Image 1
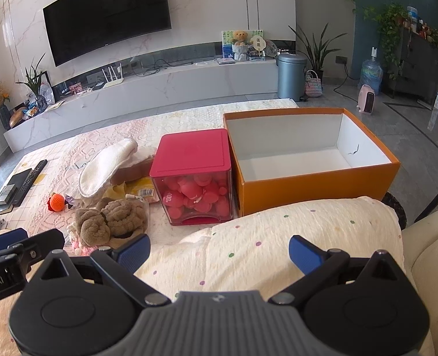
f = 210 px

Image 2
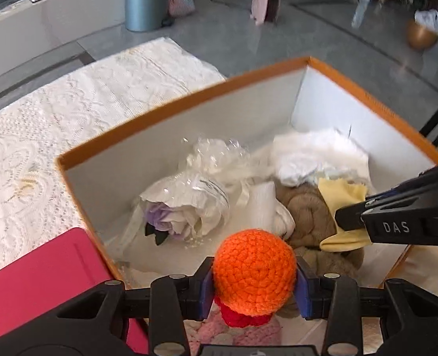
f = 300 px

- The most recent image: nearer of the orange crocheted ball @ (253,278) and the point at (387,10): the orange crocheted ball @ (253,278)
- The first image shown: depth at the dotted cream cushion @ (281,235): 0.187 meters
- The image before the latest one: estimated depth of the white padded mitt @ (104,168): 0.384 meters
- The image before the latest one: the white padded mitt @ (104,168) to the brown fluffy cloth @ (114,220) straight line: 0.126 meters
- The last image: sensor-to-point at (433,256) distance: 0.260 meters
